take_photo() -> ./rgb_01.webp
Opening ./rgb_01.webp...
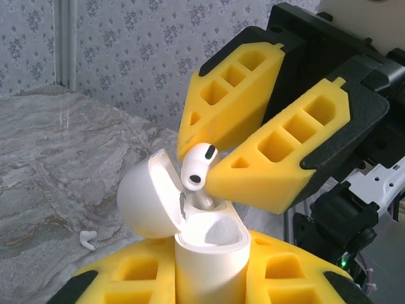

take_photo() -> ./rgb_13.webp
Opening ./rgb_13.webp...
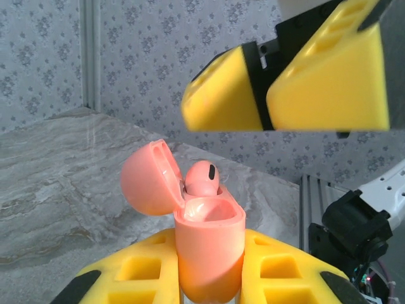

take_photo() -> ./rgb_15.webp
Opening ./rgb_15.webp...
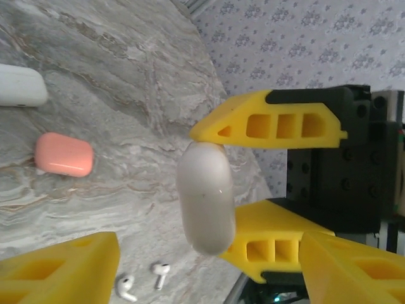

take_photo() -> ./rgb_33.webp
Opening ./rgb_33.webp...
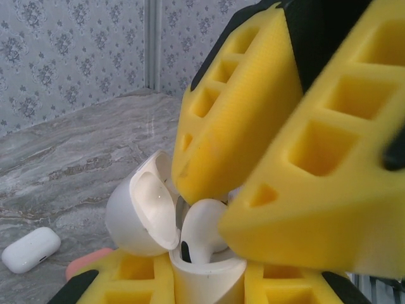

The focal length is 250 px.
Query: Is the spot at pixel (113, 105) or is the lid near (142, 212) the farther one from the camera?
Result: The spot at pixel (113, 105)
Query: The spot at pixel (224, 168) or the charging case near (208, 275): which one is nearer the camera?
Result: The charging case near (208, 275)
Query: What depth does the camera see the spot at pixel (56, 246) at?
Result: Roughly 32.5 cm
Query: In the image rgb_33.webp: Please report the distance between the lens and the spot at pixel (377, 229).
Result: Roughly 4.1 cm
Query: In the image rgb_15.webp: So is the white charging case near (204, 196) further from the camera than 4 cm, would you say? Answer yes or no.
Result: Yes
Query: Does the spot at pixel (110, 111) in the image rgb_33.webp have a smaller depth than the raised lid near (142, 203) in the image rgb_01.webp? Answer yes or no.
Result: No
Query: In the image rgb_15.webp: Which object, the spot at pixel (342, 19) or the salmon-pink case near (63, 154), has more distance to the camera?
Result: The spot at pixel (342, 19)
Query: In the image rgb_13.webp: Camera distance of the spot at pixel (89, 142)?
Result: Roughly 63.0 cm
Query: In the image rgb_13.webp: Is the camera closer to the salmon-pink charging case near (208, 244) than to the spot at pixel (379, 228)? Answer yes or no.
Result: Yes
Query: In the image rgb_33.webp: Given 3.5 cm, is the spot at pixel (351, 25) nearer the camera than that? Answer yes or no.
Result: No
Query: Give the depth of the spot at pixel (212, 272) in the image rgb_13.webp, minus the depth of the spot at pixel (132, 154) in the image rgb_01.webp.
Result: -48.6 cm
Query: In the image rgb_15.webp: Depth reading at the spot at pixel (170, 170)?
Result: Roughly 42.9 cm
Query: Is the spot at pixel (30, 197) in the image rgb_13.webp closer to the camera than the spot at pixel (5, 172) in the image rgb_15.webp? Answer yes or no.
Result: No
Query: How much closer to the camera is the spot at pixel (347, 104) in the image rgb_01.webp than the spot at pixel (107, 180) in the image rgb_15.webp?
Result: 23.1 cm
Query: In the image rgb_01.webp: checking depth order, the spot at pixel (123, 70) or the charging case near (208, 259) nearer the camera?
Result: The charging case near (208, 259)
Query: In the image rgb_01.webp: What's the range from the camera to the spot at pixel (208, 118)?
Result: Roughly 10.5 cm
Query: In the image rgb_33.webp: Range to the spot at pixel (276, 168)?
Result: Roughly 5.1 cm
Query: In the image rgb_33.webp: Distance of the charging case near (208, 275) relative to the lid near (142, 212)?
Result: Roughly 2.1 cm
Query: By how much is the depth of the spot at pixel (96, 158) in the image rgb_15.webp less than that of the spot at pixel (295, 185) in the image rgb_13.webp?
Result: 33.4 cm
